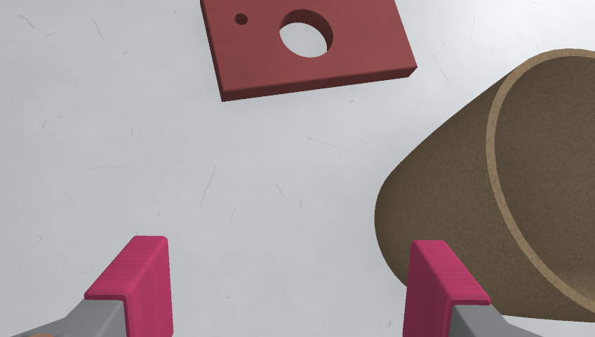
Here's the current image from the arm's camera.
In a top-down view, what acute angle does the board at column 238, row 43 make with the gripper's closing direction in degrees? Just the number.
15

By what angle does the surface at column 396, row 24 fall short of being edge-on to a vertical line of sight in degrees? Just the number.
90

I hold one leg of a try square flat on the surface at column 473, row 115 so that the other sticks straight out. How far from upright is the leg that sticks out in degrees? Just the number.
90

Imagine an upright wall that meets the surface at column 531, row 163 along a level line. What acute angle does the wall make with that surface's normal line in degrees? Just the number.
87

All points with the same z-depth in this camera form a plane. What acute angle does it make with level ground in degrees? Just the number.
21

